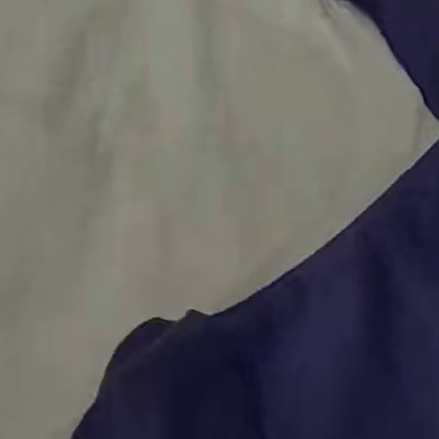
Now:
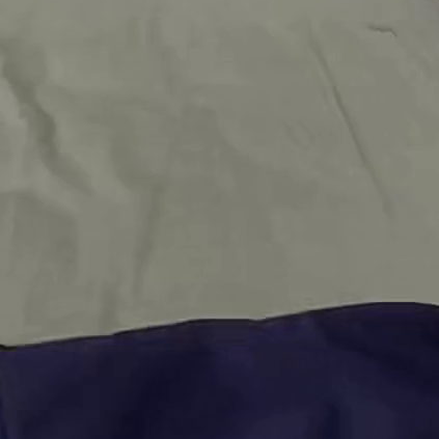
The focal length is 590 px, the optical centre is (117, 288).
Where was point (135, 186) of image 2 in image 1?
[402, 68]
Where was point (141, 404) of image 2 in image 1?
[425, 262]
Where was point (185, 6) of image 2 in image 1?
out of view
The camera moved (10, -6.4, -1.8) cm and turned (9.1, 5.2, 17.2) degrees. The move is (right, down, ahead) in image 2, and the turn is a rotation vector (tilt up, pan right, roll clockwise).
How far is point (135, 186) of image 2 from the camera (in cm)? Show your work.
Match in image 1: (402, 68)
Lens distortion: too large to triangulate
Depth ≈ 39.7 cm
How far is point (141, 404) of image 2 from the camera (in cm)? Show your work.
Match in image 1: (425, 262)
Lens distortion: too large to triangulate
Depth ≈ 27.1 cm
